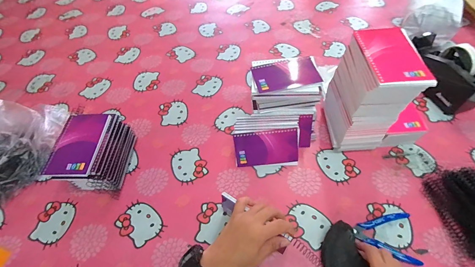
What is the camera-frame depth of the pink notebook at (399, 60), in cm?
39.8
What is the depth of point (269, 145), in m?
0.518
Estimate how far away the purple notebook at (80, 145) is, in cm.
46.1
